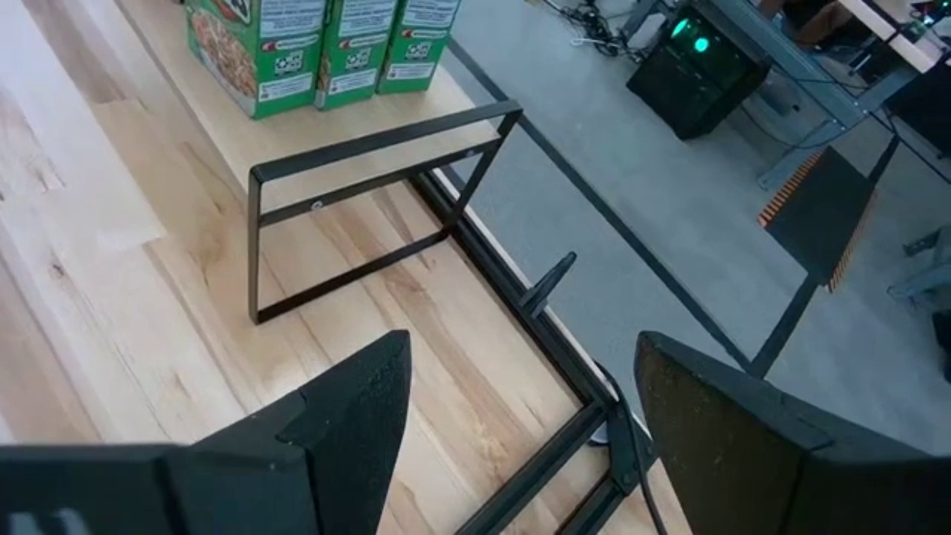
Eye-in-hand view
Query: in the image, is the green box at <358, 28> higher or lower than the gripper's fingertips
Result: In the image, the green box at <358, 28> appears higher than the gripper's fingertips.
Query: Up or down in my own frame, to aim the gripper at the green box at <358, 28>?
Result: You'd move up.
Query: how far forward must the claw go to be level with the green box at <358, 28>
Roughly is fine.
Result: It's 0.22 m.
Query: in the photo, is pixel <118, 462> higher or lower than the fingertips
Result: Pixel <118, 462> is lower in the photo.
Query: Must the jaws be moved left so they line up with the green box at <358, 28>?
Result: yep
